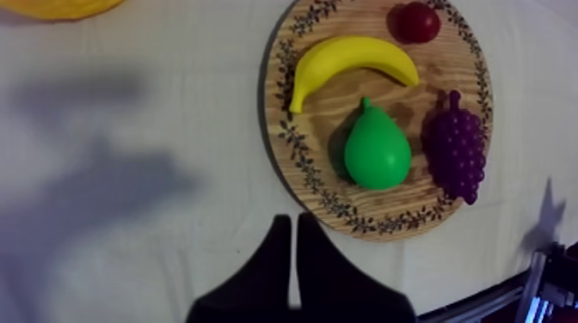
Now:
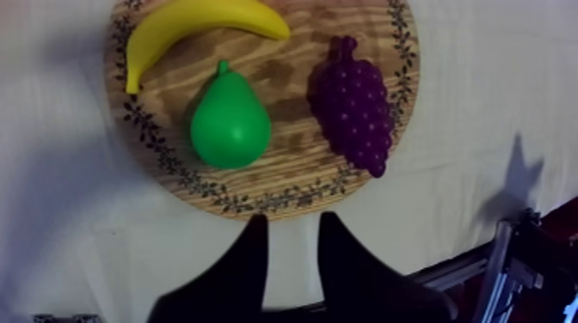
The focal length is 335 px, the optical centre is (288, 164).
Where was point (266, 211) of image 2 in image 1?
[384, 233]
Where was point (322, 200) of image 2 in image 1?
[426, 224]
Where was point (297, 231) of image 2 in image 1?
[401, 252]
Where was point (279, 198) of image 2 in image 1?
[396, 221]
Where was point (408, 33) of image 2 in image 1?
[487, 91]
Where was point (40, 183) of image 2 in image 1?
[164, 190]
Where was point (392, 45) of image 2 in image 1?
[477, 101]
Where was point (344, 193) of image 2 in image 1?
[440, 219]
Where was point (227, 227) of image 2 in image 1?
[353, 246]
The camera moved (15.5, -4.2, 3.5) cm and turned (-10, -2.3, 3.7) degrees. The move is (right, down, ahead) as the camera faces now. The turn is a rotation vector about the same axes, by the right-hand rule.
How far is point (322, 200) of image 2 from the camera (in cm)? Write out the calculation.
Match in image 1: (426, 224)
Lens distortion: too large to triangulate
Estimated depth ≈ 35.8 cm
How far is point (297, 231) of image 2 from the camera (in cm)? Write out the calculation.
Match in image 1: (401, 252)
Lens distortion: too large to triangulate
Estimated depth ≈ 37.0 cm
